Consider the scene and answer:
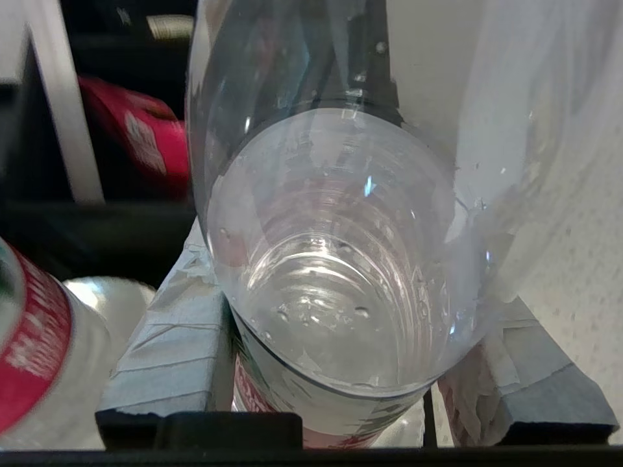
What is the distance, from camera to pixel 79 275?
0.697 feet

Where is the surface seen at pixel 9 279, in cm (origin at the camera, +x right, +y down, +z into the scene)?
(-9.0, 1.4, 11.8)

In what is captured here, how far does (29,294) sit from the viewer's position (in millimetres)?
125

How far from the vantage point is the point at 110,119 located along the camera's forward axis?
20.7 centimetres

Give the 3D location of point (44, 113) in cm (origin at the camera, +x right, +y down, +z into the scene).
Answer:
(-13.9, -6.2, 20.9)

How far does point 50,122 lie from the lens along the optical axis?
0.697ft

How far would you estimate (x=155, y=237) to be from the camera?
7.49 inches

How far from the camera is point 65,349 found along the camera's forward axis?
14.0 centimetres

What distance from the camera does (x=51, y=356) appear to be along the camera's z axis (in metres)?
0.132

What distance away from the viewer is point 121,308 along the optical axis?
196mm

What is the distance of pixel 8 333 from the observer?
0.373 ft

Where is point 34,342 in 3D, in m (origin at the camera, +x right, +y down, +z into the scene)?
(-0.086, 0.034, 0.124)
